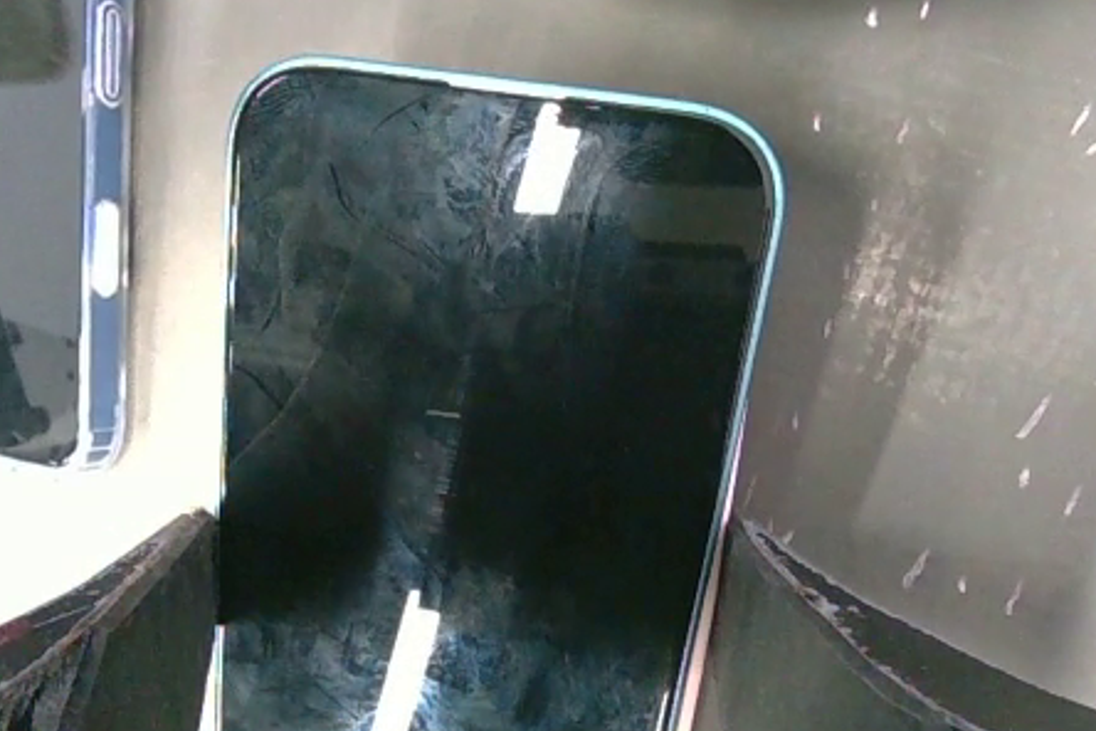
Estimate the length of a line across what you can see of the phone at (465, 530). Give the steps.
Real span: about 6.9 cm
Edge pixels: (224, 520), (720, 541)
Span in pixels = sqrt((720 - 224)^2 + (541 - 520)^2) = 496 px
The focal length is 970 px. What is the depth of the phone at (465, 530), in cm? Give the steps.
Distance = focal length * real span / span in pixels = 970 * 6.9 / 496 = 13.5 cm
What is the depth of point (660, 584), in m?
0.130
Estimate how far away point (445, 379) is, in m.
0.127
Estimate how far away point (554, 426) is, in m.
0.126
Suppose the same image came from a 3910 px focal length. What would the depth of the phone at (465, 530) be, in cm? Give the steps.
Distance = focal length * real span / span in pixels = 3910 * 6.9 / 496 = 54.4 cm
